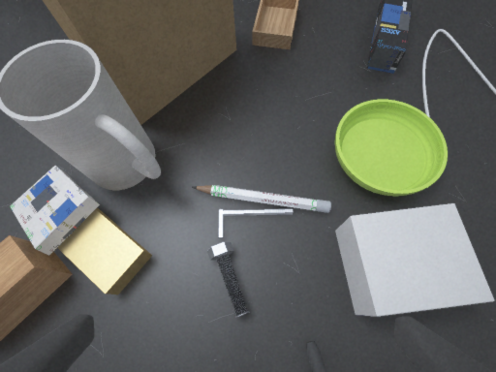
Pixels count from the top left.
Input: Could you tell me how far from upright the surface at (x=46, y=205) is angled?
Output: Approx. 67 degrees
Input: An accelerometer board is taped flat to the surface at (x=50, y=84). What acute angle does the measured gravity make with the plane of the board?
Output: Approx. 0 degrees
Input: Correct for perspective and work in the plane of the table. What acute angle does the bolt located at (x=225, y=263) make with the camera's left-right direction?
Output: Approx. 69 degrees
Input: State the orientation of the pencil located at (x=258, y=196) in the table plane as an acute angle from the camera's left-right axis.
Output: Approx. 9 degrees
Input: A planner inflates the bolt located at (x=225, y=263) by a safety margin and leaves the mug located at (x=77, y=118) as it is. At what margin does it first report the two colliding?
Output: Approx. 2.9 in
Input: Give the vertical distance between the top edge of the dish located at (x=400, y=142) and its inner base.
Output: Approx. 0.7 in
